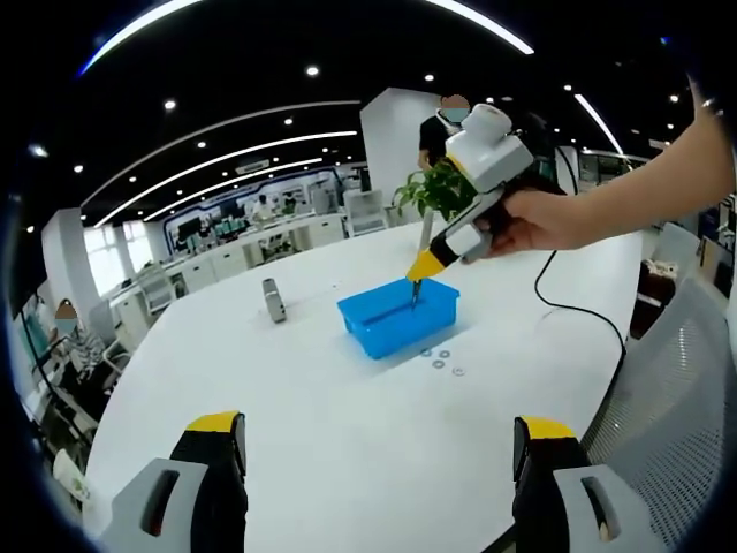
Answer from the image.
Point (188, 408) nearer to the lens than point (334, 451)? no
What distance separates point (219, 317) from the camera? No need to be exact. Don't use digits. fifty-five centimetres
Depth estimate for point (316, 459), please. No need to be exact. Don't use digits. twenty centimetres
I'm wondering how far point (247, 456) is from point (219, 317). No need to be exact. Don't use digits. forty-eight centimetres
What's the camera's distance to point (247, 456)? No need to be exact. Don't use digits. twenty centimetres
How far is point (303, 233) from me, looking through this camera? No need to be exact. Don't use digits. two hundred seventy-seven centimetres
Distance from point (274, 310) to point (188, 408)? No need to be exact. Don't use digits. twenty-six centimetres
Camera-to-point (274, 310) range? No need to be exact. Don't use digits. forty-six centimetres
